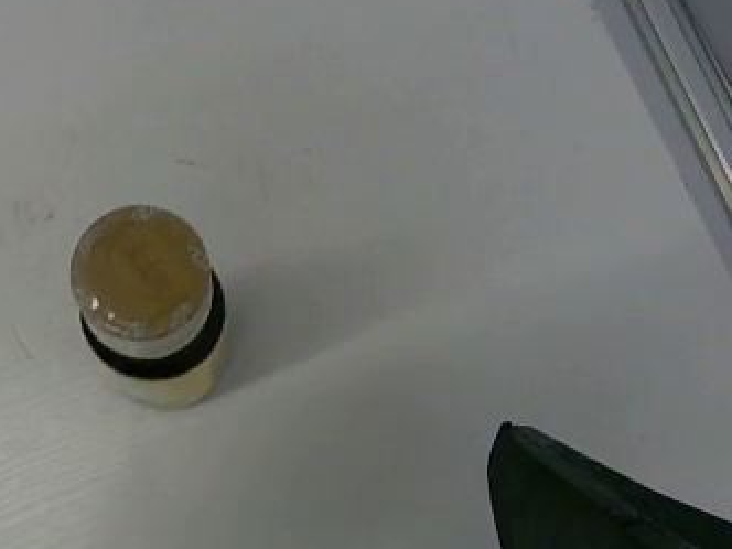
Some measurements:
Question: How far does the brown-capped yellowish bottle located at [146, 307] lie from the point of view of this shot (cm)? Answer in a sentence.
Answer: Its depth is about 16.5 cm.

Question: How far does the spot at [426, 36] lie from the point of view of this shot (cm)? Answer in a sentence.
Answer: Its depth is about 35.4 cm.

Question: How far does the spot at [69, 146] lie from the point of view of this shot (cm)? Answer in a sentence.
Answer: Its depth is about 31.8 cm.

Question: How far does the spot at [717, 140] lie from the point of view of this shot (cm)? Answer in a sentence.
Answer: Its depth is about 39.9 cm.

